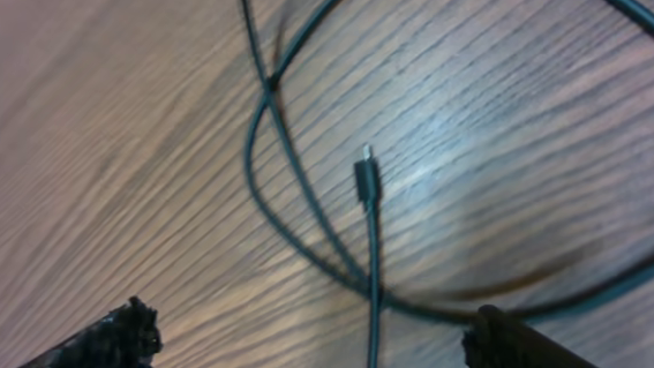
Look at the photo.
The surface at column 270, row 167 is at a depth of 209 millimeters.
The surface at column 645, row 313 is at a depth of 152 millimeters.
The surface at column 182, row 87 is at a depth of 232 millimeters.
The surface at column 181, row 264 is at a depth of 226 millimeters.
